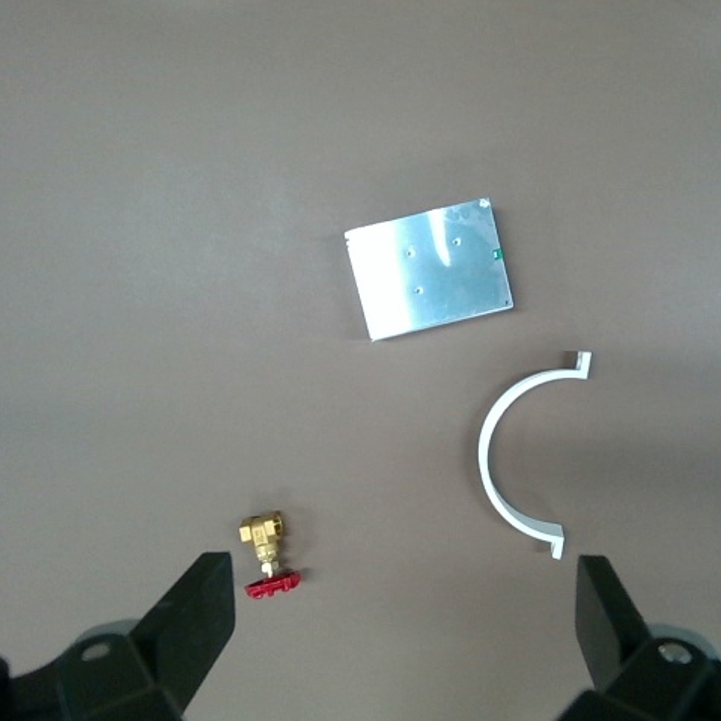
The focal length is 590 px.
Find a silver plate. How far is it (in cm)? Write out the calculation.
Position in the image: (428, 270)
Edges: (357, 286), (502, 252)
Apparent span = sqrt((502 - 357)**2 + (286 - 252)**2) = 149 px
Actual span ~ 13.1 cm
Distance = focal length * actual span / apparent span = 590 * 13.1 / 149 = 51.9 cm
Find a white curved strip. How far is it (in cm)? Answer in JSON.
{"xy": [545, 532], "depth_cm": 55.5}
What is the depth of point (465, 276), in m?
0.513
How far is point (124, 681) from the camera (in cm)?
9.5
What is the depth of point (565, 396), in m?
0.564
